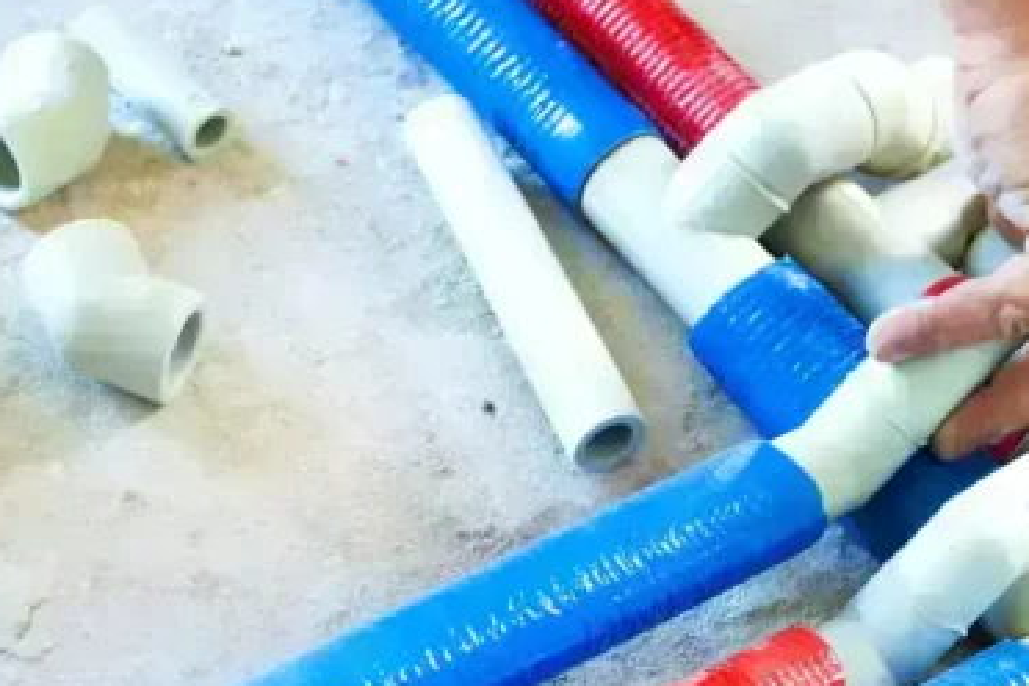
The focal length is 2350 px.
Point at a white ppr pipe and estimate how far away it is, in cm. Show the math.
Position in the image: (524, 286)
Endpoints: (424, 103), (618, 463)
Apparent size = sqrt((618 - 424)^2 + (463 - 103)^2) = 409 px
True size ≈ 15.9 cm
Distance = focal length * true size / apparent size = 2350 * 15.9 / 409 = 91.4 cm
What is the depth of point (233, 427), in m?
0.901
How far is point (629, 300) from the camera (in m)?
0.961
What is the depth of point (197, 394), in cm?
90.9
